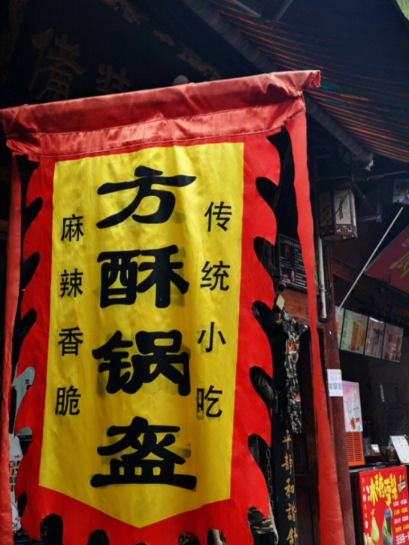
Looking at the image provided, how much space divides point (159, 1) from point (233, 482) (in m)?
3.06

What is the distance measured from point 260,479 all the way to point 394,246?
6315 mm

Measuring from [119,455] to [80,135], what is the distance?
150cm

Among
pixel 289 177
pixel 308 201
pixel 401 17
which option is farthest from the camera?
pixel 289 177

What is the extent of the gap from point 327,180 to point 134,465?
15.0ft

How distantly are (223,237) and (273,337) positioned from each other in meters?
3.04

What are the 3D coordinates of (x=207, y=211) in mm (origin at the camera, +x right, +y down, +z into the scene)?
(15, -262, 3128)

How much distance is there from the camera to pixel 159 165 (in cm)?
326

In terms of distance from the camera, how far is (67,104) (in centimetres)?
350

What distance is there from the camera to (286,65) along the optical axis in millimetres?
5208

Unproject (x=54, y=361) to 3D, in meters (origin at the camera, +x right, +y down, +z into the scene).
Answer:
(-0.68, 0.40, 3.32)

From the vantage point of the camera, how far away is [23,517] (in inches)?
124

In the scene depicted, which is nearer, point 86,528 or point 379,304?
point 86,528

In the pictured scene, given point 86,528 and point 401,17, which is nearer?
point 86,528

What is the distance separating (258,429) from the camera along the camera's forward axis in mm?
2888

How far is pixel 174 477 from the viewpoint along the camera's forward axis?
296 centimetres

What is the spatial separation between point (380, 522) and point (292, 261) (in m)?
3.39

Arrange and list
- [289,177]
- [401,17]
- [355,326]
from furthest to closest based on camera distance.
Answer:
1. [355,326]
2. [289,177]
3. [401,17]

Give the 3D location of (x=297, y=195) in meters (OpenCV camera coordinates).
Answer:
(0.37, -0.31, 2.91)

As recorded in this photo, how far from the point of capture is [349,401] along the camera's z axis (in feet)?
27.6

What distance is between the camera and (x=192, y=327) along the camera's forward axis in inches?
120

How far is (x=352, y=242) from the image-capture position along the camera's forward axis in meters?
8.46

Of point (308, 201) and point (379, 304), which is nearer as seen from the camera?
point (308, 201)
